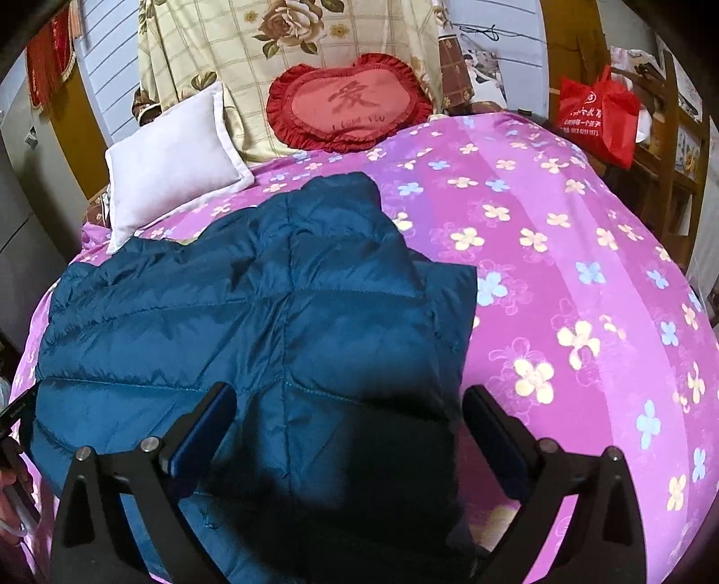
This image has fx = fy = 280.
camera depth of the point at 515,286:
0.215 m
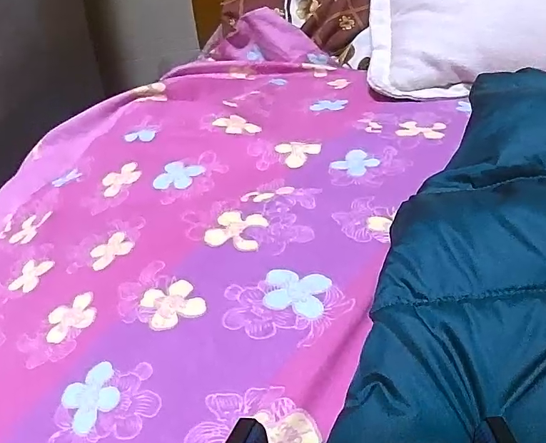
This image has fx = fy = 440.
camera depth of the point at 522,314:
0.115 m
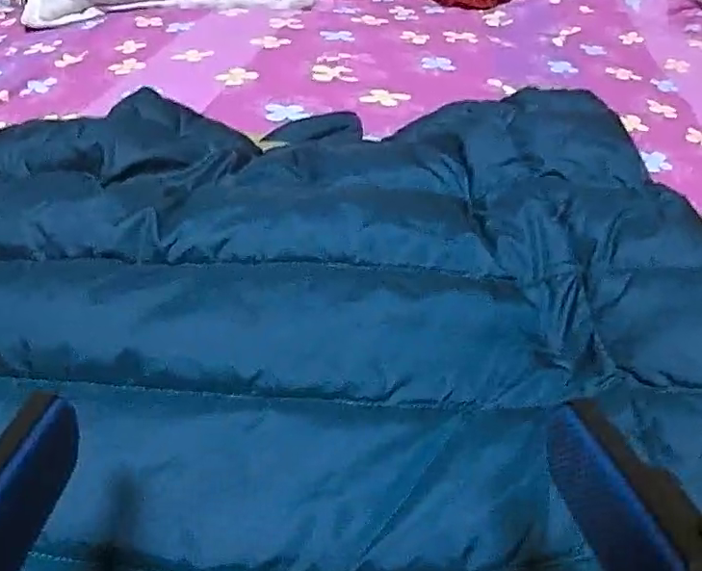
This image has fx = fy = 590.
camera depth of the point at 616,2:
0.826 m
